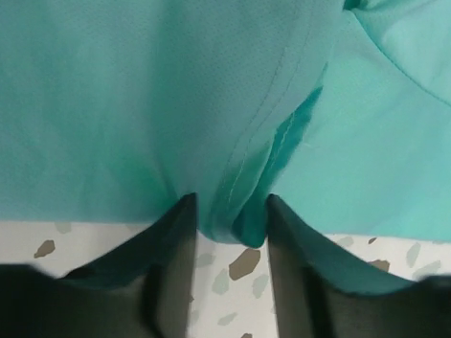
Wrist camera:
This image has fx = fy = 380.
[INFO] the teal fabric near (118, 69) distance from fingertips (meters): 0.065
